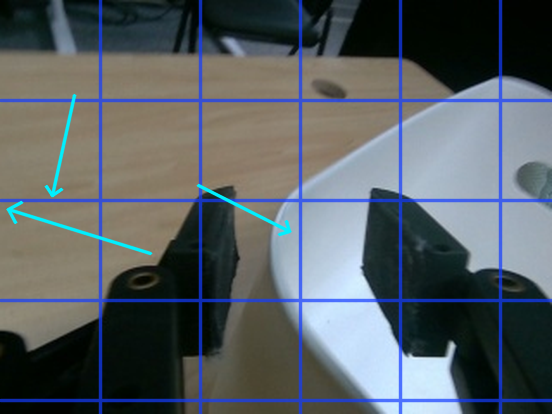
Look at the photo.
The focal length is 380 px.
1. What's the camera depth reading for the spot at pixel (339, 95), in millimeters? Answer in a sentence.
Measured from the camera, the spot at pixel (339, 95) is 496 mm away.
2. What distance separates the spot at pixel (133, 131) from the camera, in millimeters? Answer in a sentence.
The spot at pixel (133, 131) appears at a camera distance of 331 mm.
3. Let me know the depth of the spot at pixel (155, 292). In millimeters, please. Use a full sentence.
The distance between the camera and the spot at pixel (155, 292) comes out to 66 mm.
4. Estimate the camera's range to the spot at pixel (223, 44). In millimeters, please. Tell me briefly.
The spot at pixel (223, 44) sits 1733 mm from the camera.
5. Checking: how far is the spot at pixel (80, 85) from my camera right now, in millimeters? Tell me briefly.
The spot at pixel (80, 85) sits 356 mm from the camera.
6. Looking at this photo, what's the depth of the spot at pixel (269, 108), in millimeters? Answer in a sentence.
In camera coordinates, the spot at pixel (269, 108) has a depth of 425 mm.
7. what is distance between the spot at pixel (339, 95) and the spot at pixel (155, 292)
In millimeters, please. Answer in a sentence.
The real-world distance between the spot at pixel (339, 95) and the spot at pixel (155, 292) is approximately 470 mm.
